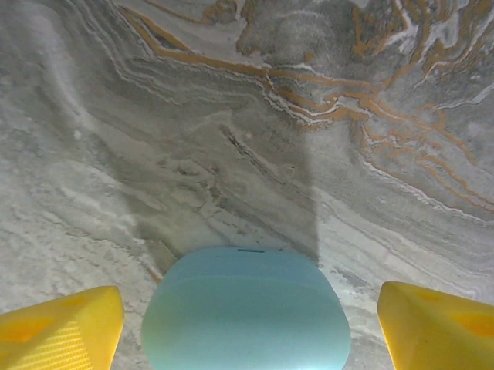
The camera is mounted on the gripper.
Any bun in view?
No.
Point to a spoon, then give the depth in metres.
I can't tell, because I don't see any spoon.
Point to the light teal oval charging case.
(245, 309)
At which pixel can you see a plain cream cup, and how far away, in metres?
I can't tell, because I don't see any plain cream cup.
